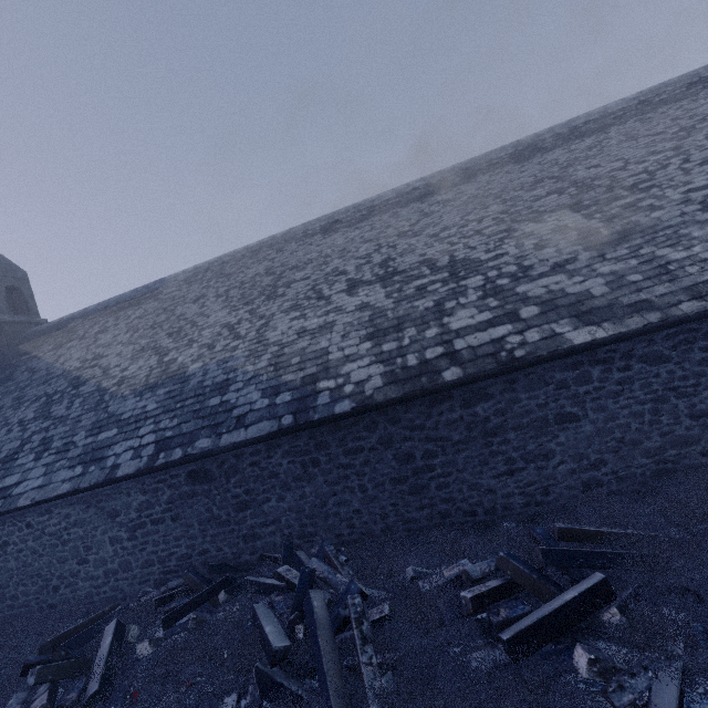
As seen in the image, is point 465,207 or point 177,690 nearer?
point 177,690

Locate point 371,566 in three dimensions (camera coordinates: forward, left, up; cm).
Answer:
(582, -28, -350)

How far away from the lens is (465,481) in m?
6.35

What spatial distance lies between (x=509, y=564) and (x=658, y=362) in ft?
13.5

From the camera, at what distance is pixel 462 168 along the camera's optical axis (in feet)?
39.6

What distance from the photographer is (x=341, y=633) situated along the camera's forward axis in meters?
4.71

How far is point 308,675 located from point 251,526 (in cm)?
310

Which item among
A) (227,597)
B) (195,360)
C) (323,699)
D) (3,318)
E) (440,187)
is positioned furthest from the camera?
(3,318)

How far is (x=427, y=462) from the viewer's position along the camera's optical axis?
6.45 meters

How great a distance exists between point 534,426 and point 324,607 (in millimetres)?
4354

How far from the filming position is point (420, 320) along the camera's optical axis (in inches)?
293

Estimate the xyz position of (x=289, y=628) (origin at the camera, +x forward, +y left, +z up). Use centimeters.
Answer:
(495, 91, -385)

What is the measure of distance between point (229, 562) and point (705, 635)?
722 cm

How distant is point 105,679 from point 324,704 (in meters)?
3.67

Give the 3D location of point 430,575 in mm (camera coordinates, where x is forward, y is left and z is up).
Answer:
(5031, -1093, -3152)

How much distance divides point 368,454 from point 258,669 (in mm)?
3364

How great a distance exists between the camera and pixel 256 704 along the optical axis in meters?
4.23

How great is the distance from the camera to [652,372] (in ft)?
18.9

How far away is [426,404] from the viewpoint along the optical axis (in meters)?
6.41

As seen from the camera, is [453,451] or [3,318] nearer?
[453,451]

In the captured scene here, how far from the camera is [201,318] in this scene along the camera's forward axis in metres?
10.9

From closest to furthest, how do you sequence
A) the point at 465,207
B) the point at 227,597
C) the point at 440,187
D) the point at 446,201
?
the point at 227,597, the point at 465,207, the point at 446,201, the point at 440,187

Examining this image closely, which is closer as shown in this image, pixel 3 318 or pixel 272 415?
pixel 272 415
